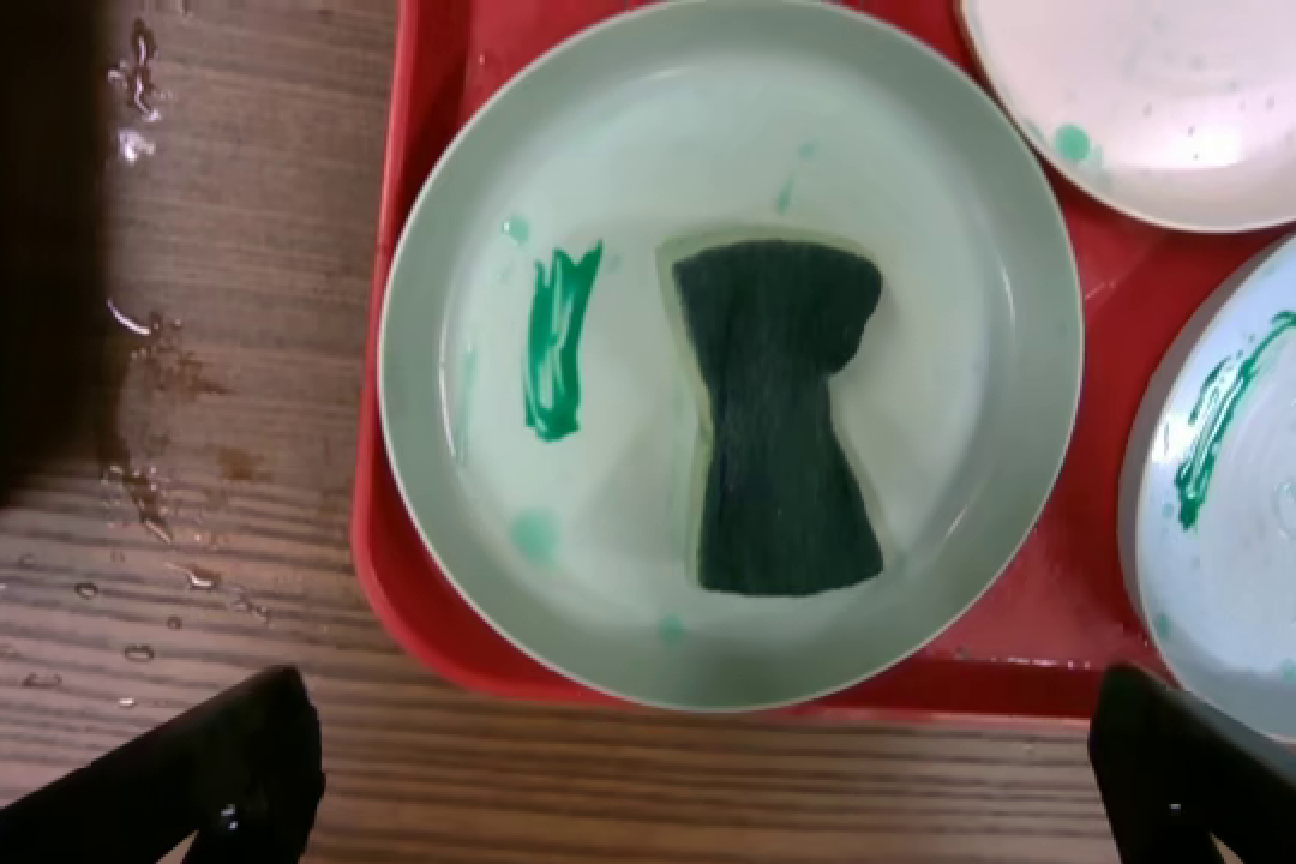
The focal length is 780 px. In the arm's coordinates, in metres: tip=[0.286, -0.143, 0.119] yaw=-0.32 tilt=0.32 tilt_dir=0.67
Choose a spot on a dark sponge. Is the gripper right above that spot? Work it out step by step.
Dark sponge: at (771, 409)
Spot straight below the gripper: (622, 470)
Gap right in the image ~ 0.035 m
Gap up in the image ~ 0.020 m
Image right, in the arm's axes = (cos(yaw), sin(yaw)) = (cos(-0.32), sin(-0.32)) = (0.949, -0.315)
Image up, in the arm's axes = (-sin(yaw), cos(yaw)) = (0.315, 0.949)
Move = gap right * image right + gap up * image up = 0.035 * (0.949, -0.315) + 0.020 * (0.315, 0.949) = (0.040, 0.008) m
Goal = tip + move = (0.286, -0.143) + (0.040, 0.008) = (0.326, -0.135) m
Distance to move = sqrt(0.040**2 + 0.008**2) = 0.041 m
Lined up (within 0.02 m)? 0.041 >= 0.02, so no
